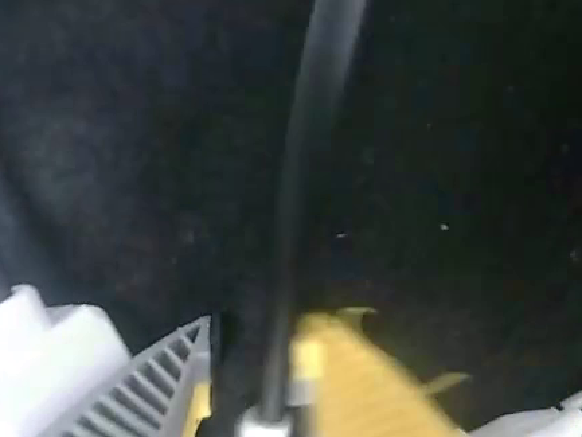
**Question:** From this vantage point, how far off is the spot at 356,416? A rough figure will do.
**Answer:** 10 cm

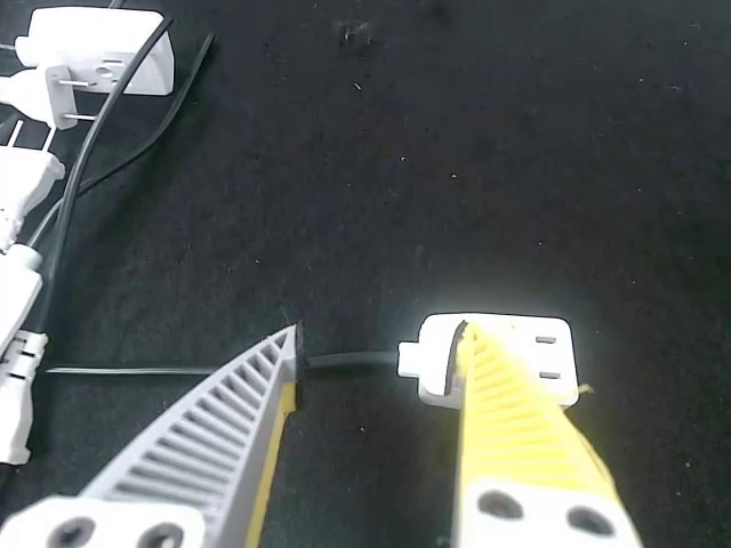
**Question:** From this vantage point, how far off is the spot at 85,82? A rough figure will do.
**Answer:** 20 cm

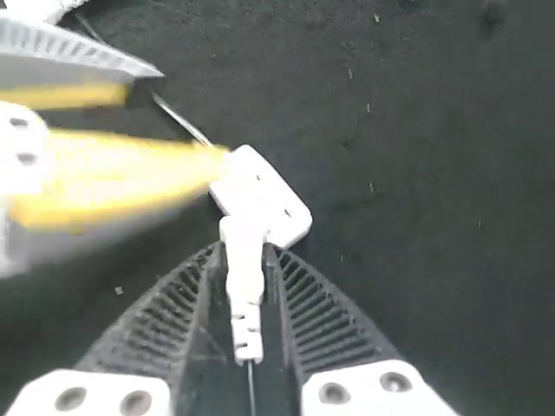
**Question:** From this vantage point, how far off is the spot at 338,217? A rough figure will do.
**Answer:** 20 cm

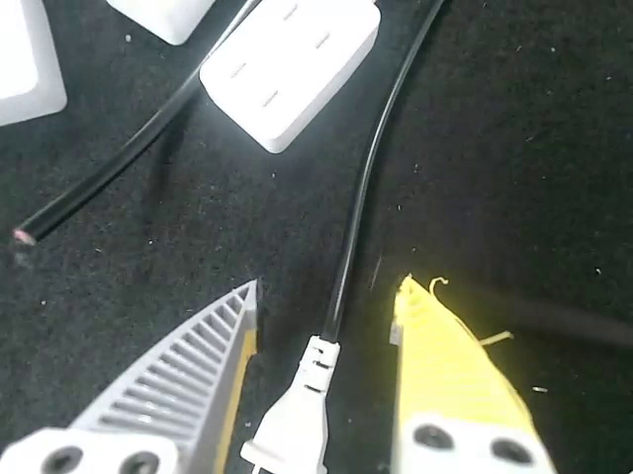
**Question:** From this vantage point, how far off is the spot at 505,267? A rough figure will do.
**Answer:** 14 cm

